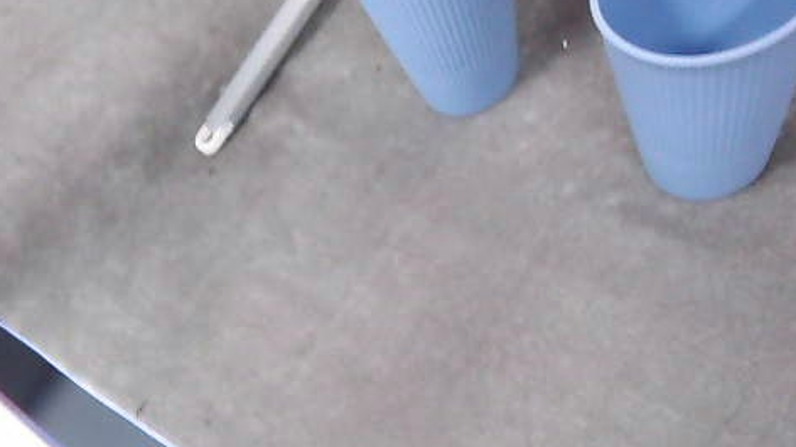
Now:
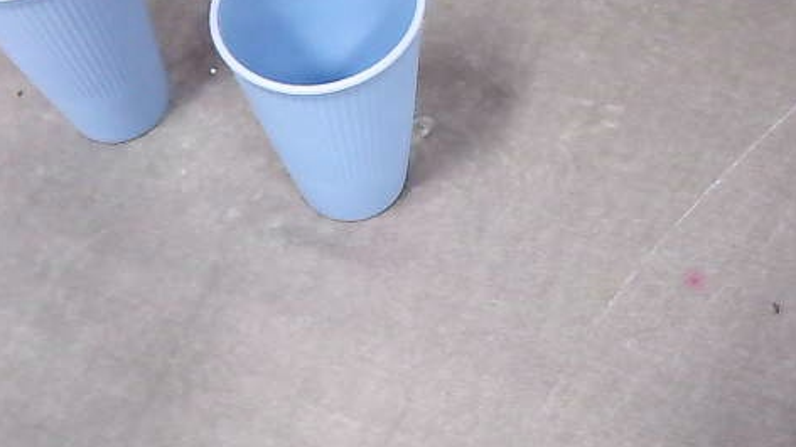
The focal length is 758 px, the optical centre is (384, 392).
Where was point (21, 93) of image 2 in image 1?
[379, 68]
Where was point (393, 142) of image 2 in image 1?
[771, 115]
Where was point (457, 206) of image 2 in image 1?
out of view
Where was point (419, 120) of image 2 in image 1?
[795, 94]
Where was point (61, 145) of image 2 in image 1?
[411, 118]
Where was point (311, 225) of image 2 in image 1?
[651, 203]
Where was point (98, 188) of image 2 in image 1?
[441, 159]
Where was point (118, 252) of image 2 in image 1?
[453, 221]
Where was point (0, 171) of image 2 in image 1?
[356, 141]
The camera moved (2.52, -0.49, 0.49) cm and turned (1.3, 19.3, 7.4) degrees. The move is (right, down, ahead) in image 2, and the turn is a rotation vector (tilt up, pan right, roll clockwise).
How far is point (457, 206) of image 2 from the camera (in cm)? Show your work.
In image 1: out of view, so can't triangulate
Depth ≈ 38.0 cm
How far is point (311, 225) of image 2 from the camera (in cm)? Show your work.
In image 1: (651, 203)
Lens distortion: small
Corrected for the turn = (651, 203) rotated by (-1.3, -19.3, -7.4) degrees = (362, 216)
Shift in x = 362 - 311 = 51 px
Pixels from centre = 362 - 384 = -22 px
Depth = (focal length * move right - pixels from centre * move ahead) / shift = (758 * 2.52 - (-22) * 0.49) / 51 = (1910.16 - (-10.78)) / 51 = 1920.94 / 51 = 37.7 cm
